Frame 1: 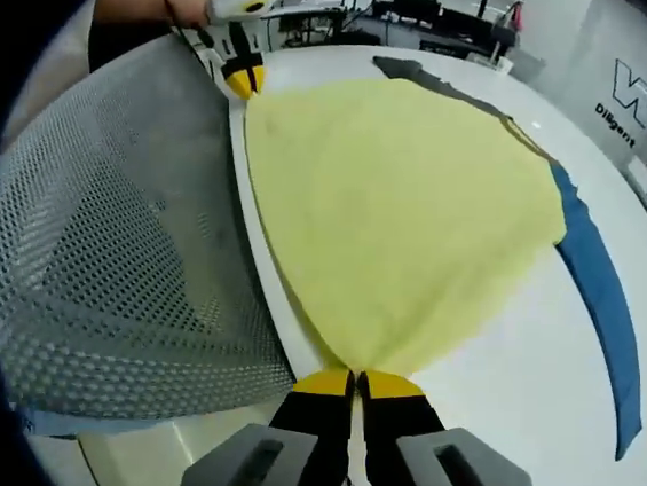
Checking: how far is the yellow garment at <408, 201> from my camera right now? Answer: 17.8 centimetres.
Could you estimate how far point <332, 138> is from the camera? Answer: 22.4 centimetres.
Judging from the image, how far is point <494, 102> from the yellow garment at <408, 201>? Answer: 42.2 centimetres.
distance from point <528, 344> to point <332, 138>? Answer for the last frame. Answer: 24.4 centimetres.
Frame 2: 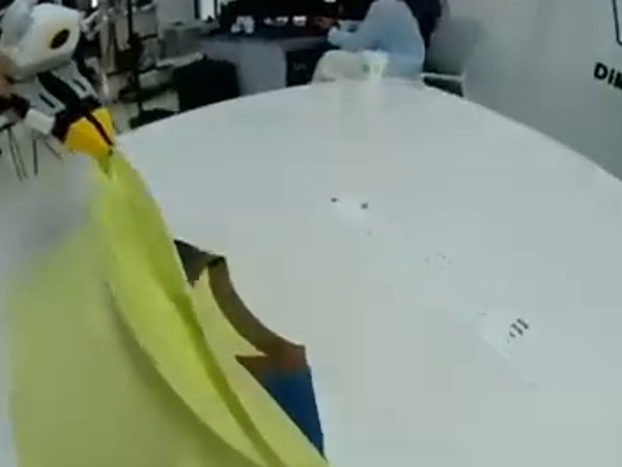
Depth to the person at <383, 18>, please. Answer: 173.3 centimetres.
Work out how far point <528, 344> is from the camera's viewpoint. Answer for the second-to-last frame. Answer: 11.1 centimetres.
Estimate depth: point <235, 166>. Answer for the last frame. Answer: 48.0 centimetres.
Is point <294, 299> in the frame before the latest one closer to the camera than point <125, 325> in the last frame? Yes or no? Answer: Yes.
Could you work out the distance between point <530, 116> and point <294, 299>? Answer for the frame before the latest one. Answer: 63.9 centimetres.
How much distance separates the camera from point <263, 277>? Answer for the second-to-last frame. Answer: 14.6 centimetres.
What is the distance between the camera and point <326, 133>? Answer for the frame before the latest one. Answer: 22.8 centimetres.
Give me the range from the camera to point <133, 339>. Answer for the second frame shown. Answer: 25.0 centimetres.
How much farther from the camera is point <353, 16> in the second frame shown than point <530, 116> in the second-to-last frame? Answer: 157.3 centimetres.
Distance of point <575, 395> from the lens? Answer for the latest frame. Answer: 20.6 centimetres.
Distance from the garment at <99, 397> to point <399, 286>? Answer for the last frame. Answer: 24.4 centimetres.
